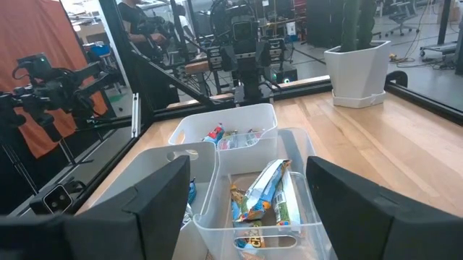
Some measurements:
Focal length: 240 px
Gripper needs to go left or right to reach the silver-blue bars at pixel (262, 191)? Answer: right
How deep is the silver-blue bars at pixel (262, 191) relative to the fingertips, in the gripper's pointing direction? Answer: 17.0 cm
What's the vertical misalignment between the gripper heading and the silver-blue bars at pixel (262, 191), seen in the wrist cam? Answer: 13.1 cm down
